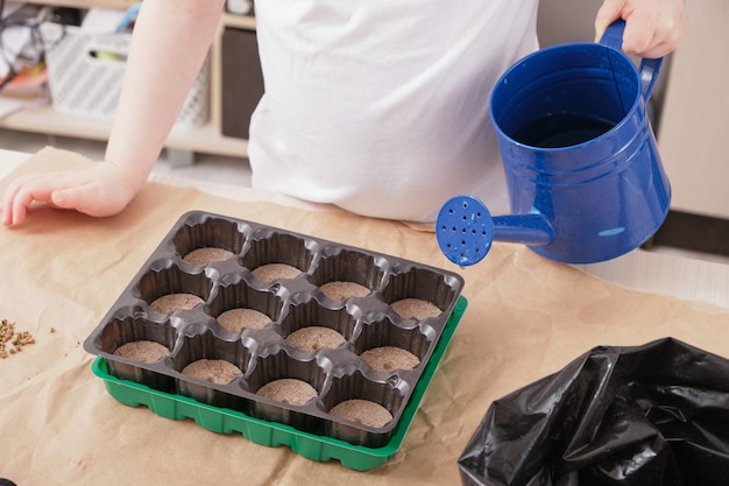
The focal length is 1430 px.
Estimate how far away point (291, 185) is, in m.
1.29
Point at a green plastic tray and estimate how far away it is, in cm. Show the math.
Position in the image: (280, 429)
Edge pixels: (119, 401), (416, 408)
Size in pixels = √((416 - 119)² + (408 - 401)²) = 297 px
Real size ≈ 21.2 cm
Depth = focal length × real size / size in pixels = 1430 × 21.2 / 297 = 102.1 cm
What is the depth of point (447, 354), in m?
1.10
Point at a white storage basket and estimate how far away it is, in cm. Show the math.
Position in the image: (103, 74)
Edge pixels: (45, 56), (207, 107)
Size in pixels = √((207 - 45)² + (107 - 56)²) = 170 px
Real size ≈ 26.0 cm
Depth = focal length × real size / size in pixels = 1430 × 26.0 / 170 = 218.7 cm
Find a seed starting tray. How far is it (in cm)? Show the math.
Position in the image: (273, 337)
Edge pixels: (101, 323), (444, 351)
Size in pixels = √((444 - 101)² + (351 - 323)²) = 344 px
Real size ≈ 25.7 cm
Depth = focal length × real size / size in pixels = 1430 × 25.7 / 344 = 106.8 cm
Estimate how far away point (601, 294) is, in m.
1.16
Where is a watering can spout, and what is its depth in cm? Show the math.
Position in the image: (485, 229)
Edge pixels: (436, 230), (553, 230)
Size in pixels = 553 - 436 = 117 px
Real size ≈ 8.6 cm
Depth = focal length × real size / size in pixels = 1430 × 8.6 / 117 = 105.1 cm
